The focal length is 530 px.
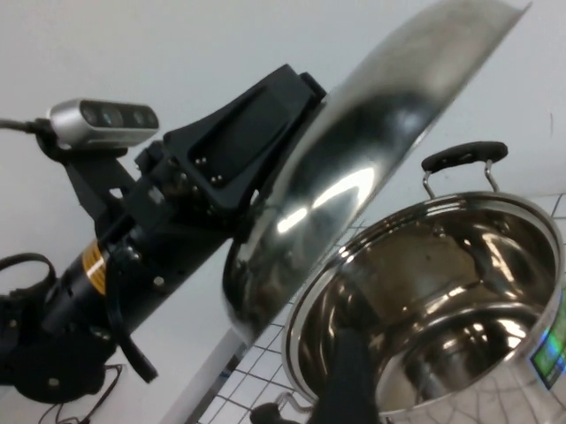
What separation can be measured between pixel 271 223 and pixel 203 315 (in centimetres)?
65.3

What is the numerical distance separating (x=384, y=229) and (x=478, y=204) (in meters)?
0.085

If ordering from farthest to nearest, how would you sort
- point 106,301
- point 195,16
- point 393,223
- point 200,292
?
point 200,292, point 195,16, point 393,223, point 106,301

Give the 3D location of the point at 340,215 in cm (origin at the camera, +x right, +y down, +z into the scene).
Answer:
(2.3, -0.3, 20.8)

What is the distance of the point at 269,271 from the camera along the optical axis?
224 millimetres

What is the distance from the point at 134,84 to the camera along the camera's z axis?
0.848 m

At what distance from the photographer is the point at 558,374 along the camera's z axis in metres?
0.351

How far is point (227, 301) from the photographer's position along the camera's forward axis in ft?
0.832

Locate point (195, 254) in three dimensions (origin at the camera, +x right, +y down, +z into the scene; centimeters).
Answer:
(-4.5, 1.6, 28.1)

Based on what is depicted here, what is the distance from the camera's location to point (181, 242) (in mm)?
267

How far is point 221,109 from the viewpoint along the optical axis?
252mm

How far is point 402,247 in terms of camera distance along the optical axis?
1.635 feet

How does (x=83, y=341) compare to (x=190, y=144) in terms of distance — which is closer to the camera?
(x=190, y=144)

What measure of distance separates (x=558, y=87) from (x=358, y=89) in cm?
36.2

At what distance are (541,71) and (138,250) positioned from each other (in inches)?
16.44

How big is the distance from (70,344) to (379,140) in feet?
0.680

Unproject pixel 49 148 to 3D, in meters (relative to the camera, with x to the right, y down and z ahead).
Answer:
(-0.130, -0.042, 0.302)

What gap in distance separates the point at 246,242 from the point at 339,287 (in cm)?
27.0

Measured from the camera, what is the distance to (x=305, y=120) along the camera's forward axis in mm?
253

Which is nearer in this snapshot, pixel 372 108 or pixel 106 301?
pixel 372 108

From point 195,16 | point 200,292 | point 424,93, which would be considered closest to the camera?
point 424,93

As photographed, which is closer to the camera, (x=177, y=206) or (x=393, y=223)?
(x=177, y=206)

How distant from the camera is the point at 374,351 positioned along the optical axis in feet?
1.657
